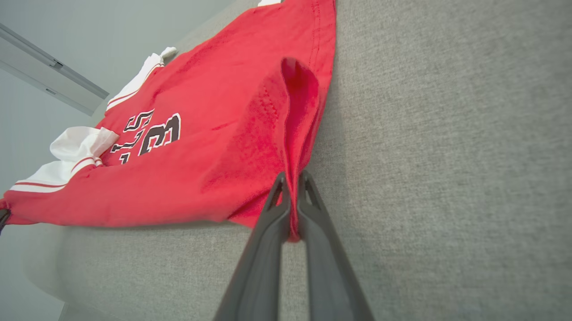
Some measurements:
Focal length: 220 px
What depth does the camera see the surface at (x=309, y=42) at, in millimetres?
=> Estimated at 167 millimetres.
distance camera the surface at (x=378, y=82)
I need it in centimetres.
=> Around 12.5 centimetres.
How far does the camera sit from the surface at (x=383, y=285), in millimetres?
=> Maybe 93 millimetres.
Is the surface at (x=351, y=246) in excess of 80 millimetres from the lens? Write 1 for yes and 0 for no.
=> 1
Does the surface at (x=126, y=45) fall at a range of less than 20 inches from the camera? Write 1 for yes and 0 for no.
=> 0
